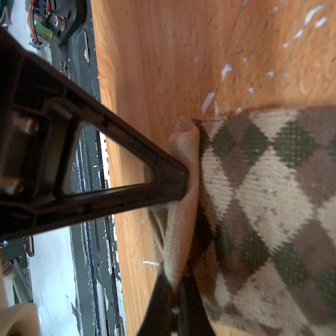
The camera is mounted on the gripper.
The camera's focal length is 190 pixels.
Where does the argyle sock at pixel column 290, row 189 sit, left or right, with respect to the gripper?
right
